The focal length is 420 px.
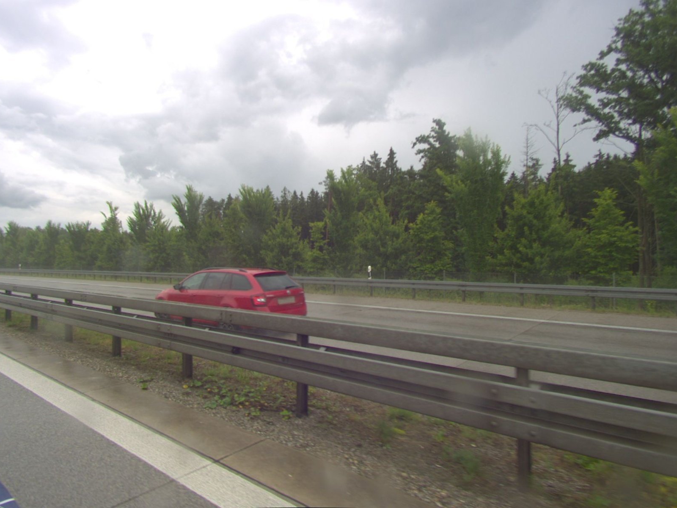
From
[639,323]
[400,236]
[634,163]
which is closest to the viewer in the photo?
[639,323]

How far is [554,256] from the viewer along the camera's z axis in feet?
55.4

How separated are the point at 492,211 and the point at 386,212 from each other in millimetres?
5138

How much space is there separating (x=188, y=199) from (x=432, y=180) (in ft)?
95.7

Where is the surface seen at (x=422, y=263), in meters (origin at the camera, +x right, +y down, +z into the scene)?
(4.05, 0.44, 20.88)

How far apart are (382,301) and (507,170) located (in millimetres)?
13724

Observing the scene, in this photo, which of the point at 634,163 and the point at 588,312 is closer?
the point at 588,312

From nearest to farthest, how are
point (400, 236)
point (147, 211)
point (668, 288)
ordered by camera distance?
point (668, 288) < point (400, 236) < point (147, 211)

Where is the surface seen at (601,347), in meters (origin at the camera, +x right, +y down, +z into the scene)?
(1.52, 0.53, 2.57)

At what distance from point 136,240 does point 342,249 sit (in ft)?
73.6

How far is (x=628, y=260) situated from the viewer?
635 inches

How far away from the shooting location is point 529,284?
14.5 m

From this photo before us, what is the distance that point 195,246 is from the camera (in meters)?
30.3

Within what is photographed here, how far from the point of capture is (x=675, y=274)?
1545 centimetres

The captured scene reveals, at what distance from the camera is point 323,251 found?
24628 mm

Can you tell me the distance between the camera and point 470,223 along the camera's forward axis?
18.8 m

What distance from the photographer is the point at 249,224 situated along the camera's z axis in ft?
93.4

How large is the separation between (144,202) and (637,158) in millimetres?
34814

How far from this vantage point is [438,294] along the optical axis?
40043mm

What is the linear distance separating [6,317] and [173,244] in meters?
23.0

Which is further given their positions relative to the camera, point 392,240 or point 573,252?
point 392,240

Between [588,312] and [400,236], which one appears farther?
[400,236]

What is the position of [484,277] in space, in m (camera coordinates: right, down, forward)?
(6.37, 1.01, 19.07)
